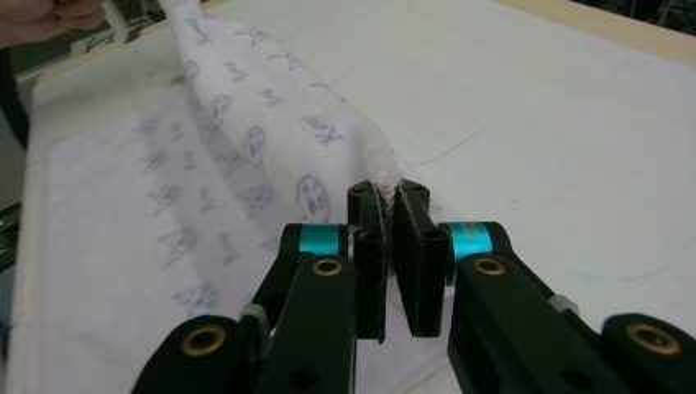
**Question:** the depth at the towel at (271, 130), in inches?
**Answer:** 7.0 in

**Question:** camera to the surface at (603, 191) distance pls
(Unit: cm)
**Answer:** 21.2 cm

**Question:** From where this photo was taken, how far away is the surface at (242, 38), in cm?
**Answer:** 22.9 cm

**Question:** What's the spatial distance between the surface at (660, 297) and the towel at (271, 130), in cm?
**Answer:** 20.5 cm

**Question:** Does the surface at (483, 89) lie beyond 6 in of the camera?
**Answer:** Yes

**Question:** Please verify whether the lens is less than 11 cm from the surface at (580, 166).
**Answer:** No

